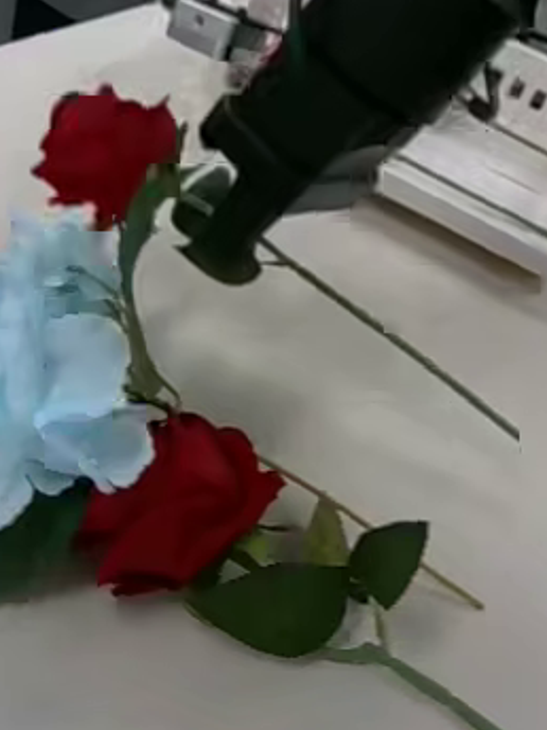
Tell me if pixel (319, 346) is beyond 0.8 m from the camera.
A. Yes
B. No

B

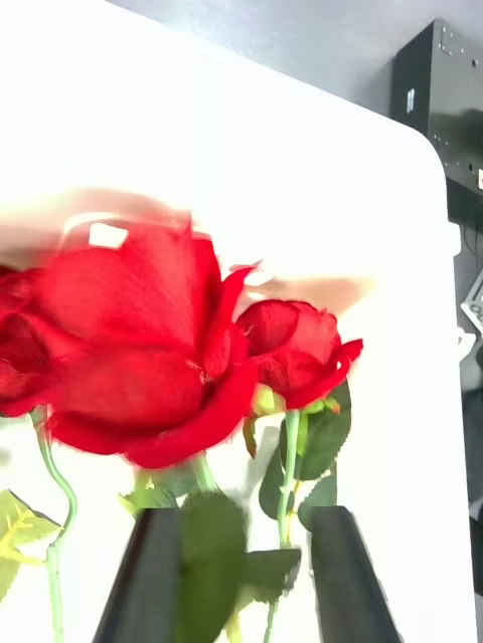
Tell me if pixel (82, 140) is beyond 0.1 m from the camera.
A. Yes
B. No

A

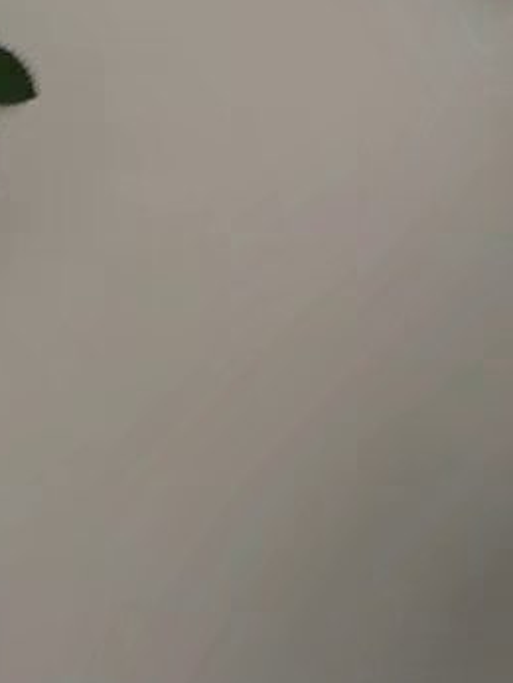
Tell me if pixel (407, 391) is beyond 0.6 m from the camera.
A. No
B. Yes

A

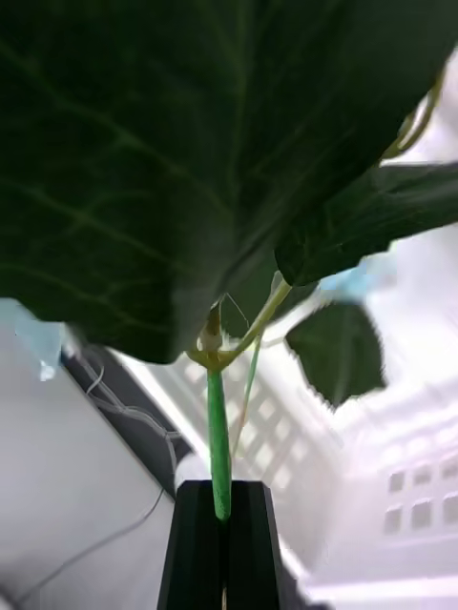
Tell me if pixel (153, 587) is beyond 1 m from the camera.
A. Yes
B. No

A

